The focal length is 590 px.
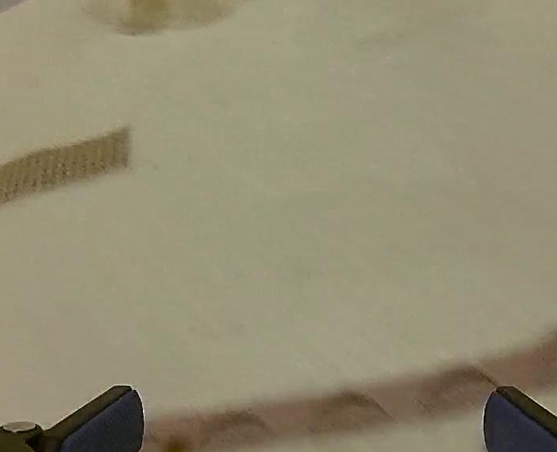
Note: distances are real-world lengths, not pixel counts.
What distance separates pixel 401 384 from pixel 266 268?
0.051m

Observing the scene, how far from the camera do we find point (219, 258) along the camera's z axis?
177 mm

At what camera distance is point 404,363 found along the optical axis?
0.150 meters

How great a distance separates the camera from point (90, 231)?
0.194 meters

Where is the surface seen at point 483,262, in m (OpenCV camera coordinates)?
(0.056, 0.010, 0.156)

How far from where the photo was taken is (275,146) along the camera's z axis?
18.9 cm

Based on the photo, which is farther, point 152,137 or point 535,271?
point 152,137

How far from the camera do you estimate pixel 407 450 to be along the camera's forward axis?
142mm

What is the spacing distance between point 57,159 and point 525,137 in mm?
163

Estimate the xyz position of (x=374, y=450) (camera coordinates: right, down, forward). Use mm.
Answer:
(25, 58, 145)

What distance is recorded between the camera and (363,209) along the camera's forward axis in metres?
0.171

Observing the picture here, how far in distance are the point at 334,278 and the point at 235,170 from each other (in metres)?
0.050

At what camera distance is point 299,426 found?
0.154m

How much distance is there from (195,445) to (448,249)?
90 mm

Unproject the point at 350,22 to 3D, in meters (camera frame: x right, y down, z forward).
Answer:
(0.025, -0.073, 0.204)

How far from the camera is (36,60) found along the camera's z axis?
24.2 centimetres

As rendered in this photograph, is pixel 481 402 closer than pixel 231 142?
Yes

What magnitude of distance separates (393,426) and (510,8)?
0.146 metres

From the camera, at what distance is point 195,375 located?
16.5cm

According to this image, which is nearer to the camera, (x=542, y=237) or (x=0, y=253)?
(x=542, y=237)

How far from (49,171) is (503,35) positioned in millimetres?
169
